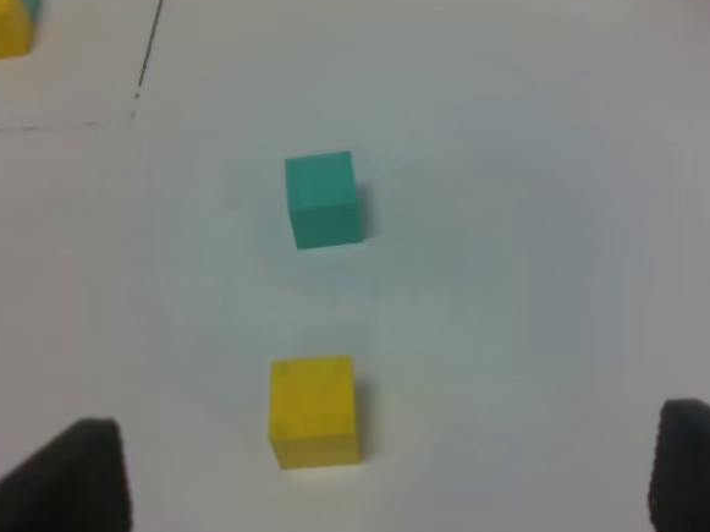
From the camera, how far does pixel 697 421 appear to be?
0.107 metres

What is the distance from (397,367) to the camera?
381 mm

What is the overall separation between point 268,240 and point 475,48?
0.711ft

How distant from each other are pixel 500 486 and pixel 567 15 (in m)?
0.360

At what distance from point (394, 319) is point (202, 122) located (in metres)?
0.207

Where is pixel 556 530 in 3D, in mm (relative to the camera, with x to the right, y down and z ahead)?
(89, 116, 329)

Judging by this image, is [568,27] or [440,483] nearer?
[440,483]

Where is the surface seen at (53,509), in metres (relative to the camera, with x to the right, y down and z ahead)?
(-0.038, 0.031, 0.095)

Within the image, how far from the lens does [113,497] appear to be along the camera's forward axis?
4.46 inches

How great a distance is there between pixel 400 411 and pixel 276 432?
69mm

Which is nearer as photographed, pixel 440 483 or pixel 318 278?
pixel 440 483

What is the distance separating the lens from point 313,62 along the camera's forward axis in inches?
20.97

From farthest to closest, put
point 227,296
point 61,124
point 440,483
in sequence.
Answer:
1. point 61,124
2. point 227,296
3. point 440,483

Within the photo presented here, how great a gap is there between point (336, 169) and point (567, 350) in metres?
0.158

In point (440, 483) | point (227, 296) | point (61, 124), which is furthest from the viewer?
point (61, 124)

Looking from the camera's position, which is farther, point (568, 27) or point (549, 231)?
point (568, 27)

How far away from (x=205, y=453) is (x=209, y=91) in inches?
10.65

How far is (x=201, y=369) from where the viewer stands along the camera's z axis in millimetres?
390

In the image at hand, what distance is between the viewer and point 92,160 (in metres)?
0.489

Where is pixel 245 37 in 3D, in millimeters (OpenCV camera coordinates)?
(-83, -172, 556)

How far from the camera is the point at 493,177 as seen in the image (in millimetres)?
454

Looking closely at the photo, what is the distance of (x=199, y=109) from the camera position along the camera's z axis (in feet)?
1.680

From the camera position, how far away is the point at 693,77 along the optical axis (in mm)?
492
